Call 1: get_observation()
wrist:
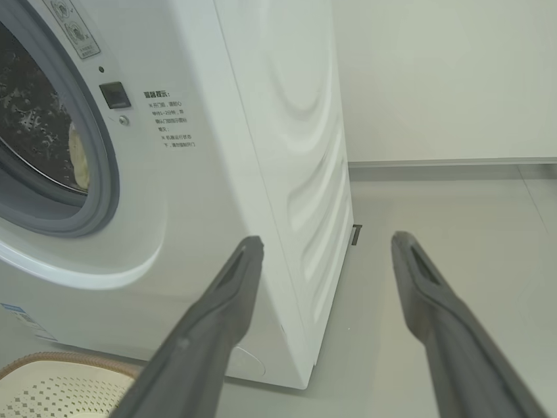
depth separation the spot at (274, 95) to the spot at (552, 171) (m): 0.478
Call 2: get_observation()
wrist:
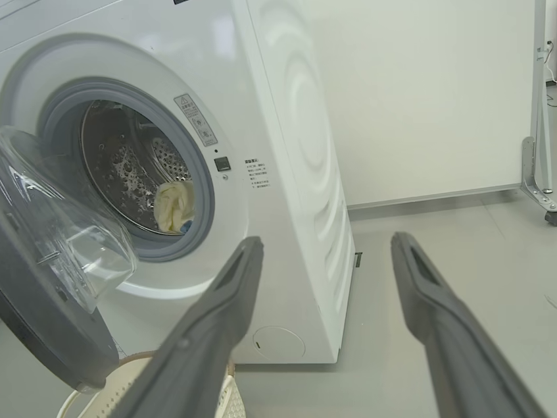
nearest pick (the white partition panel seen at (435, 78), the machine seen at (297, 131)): machine
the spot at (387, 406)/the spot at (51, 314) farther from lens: spot at (387, 406)
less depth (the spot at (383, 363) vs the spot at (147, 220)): spot at (383, 363)
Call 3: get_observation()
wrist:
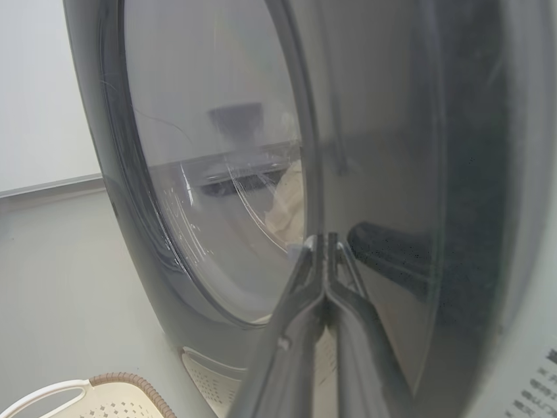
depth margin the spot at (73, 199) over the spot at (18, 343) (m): 0.481
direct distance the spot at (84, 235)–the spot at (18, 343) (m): 0.366
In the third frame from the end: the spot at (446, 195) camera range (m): 0.826
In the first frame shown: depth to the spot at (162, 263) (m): 0.379
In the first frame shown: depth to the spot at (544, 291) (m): 0.525
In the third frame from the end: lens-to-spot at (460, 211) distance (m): 0.759
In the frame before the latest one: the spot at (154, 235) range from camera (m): 0.703
